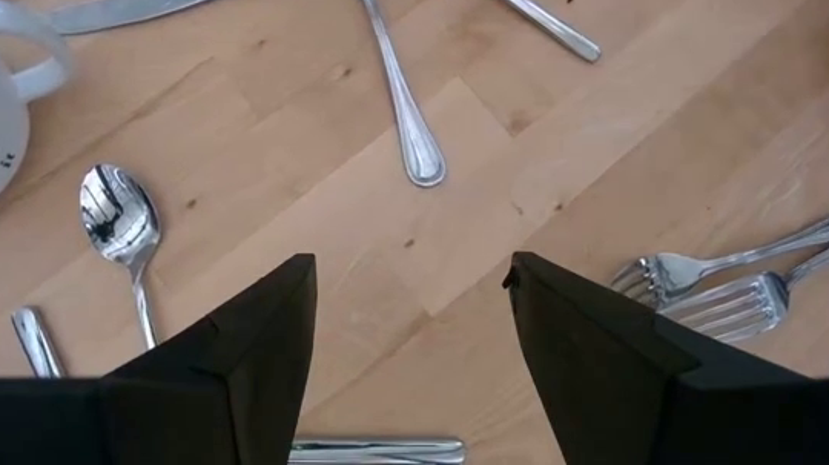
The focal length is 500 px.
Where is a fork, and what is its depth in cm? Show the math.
Location: (737, 310)
Opposite edges: (755, 275), (774, 327)
Size in the image = sqrt((774 - 755)**2 + (327 - 275)**2) = 55 px
Real size ~ 2.7 cm
Depth = focal length * real size / size in the image = 500 * 2.7 / 55 = 24.5 cm
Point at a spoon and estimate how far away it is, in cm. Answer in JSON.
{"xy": [120, 220], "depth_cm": 25.0}
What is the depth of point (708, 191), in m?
0.282
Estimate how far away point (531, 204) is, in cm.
27.5
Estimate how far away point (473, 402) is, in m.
0.256
